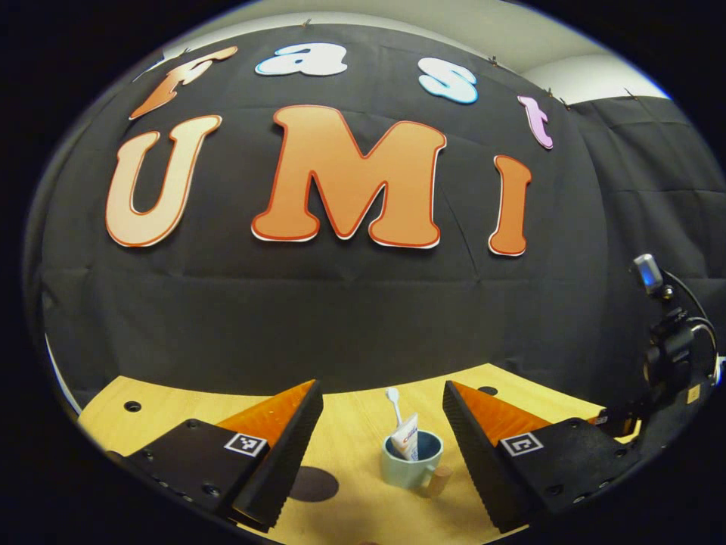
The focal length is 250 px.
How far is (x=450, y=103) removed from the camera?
503mm

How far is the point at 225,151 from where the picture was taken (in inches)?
15.03

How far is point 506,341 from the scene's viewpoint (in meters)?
0.71

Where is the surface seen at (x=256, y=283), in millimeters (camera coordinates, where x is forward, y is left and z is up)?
(445, 210, -24)

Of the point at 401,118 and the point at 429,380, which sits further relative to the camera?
the point at 429,380

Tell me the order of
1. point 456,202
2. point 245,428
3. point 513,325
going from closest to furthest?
point 245,428 → point 456,202 → point 513,325

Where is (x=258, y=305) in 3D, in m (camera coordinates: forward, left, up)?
(0.450, 0.211, -0.073)

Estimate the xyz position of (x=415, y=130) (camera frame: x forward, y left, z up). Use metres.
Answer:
(0.489, -0.120, 0.396)

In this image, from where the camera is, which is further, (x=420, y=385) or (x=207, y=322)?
(x=420, y=385)

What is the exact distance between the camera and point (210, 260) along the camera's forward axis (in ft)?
1.34

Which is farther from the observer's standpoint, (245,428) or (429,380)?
(429,380)

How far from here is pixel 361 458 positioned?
1.006 feet

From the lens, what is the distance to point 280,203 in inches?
17.28

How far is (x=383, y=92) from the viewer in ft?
1.50

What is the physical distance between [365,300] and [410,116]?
0.53 metres

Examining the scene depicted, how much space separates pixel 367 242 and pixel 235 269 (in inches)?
11.02

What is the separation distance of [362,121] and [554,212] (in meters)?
0.78

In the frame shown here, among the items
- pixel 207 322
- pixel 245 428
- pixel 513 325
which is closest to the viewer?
pixel 245 428

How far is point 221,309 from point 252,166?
0.33 meters

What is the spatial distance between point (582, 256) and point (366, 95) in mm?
1081

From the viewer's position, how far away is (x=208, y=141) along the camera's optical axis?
1.187 feet

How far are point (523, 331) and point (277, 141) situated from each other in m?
1.00

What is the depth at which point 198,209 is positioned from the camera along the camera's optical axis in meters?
0.39
